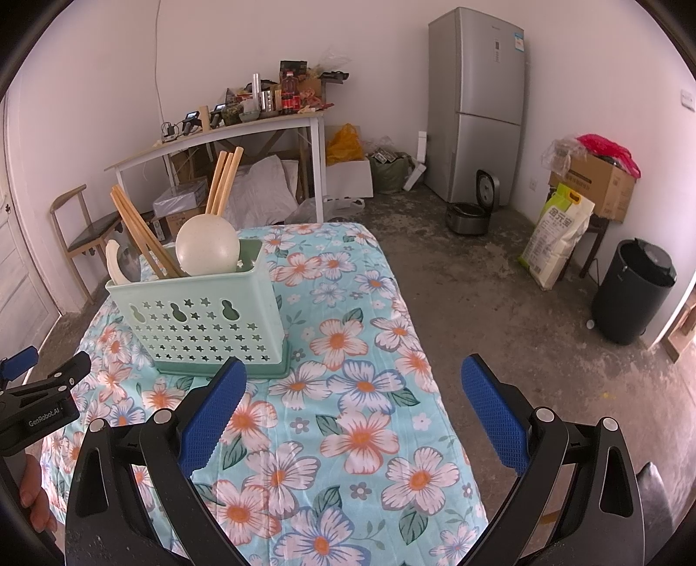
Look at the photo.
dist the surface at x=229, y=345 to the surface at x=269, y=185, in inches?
60.6 in or so.
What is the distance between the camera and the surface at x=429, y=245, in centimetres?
147.1 cm from the camera.
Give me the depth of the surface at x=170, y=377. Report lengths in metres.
Depth: 0.263 m.
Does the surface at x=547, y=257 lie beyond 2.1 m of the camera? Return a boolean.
False
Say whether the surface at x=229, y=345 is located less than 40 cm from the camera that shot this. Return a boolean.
True
